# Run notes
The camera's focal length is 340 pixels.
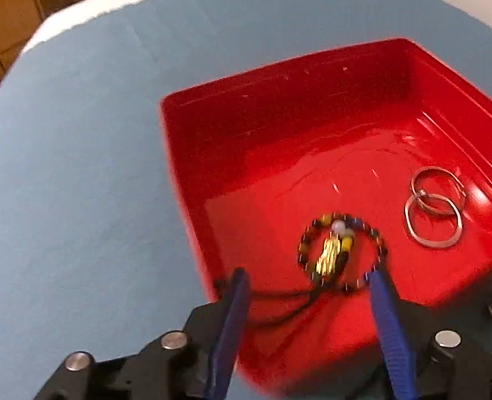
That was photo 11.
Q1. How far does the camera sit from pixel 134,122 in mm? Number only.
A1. 362

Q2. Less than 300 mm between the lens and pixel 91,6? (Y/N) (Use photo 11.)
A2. N

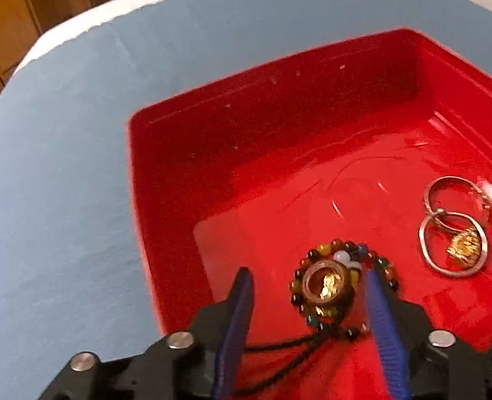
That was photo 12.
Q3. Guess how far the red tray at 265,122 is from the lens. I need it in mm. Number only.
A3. 273

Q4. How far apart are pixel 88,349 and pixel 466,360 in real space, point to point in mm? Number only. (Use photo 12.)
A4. 219

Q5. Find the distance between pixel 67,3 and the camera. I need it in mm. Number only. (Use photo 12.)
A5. 1664

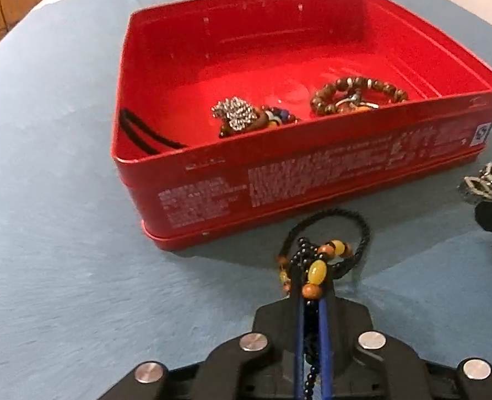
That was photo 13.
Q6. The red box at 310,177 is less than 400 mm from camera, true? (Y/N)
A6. Y

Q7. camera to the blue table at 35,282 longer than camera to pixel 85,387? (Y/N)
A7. Y

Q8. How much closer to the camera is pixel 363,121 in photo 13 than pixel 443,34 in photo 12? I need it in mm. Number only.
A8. 218

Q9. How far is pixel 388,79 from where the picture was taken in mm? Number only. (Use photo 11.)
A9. 311

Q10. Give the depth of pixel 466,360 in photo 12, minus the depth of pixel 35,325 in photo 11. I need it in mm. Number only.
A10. -166

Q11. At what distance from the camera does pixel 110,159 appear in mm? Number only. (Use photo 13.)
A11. 243

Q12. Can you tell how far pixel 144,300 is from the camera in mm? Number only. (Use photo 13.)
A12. 169

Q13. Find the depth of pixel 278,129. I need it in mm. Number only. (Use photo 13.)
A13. 145

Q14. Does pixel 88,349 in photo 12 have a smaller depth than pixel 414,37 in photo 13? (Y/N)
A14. Y

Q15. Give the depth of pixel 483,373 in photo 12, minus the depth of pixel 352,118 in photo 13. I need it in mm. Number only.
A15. -97

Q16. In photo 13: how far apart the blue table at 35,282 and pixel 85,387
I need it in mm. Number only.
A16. 76

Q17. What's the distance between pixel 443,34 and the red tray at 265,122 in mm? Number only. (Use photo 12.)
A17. 320

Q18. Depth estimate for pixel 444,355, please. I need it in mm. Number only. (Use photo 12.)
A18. 64

